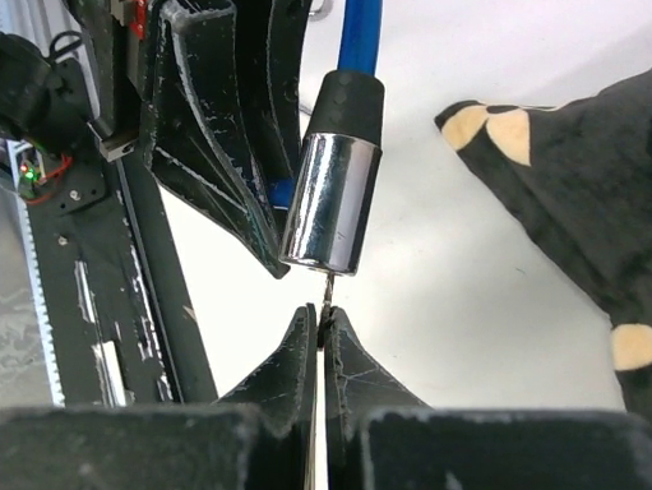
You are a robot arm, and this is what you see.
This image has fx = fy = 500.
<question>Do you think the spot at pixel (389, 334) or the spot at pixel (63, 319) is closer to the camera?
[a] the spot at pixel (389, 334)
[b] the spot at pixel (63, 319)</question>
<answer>a</answer>
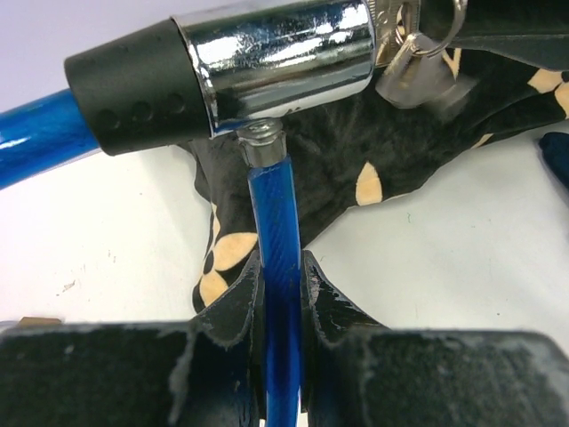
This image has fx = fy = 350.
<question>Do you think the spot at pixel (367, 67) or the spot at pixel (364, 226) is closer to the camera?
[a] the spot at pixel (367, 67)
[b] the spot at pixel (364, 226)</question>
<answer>a</answer>
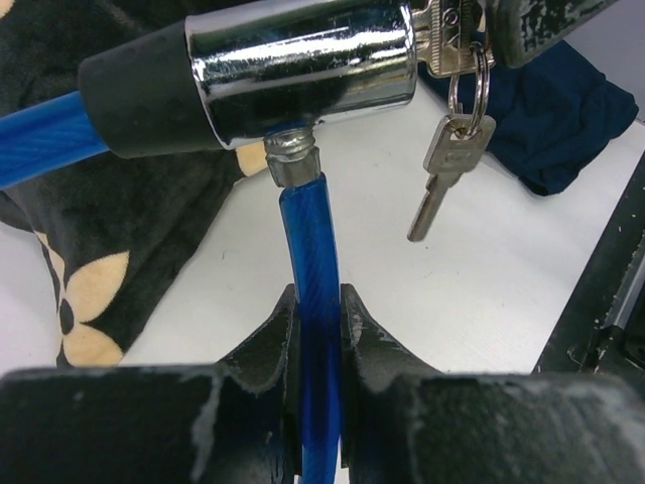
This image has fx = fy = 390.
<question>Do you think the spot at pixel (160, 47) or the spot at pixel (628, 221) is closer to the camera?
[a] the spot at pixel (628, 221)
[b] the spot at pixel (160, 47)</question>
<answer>b</answer>
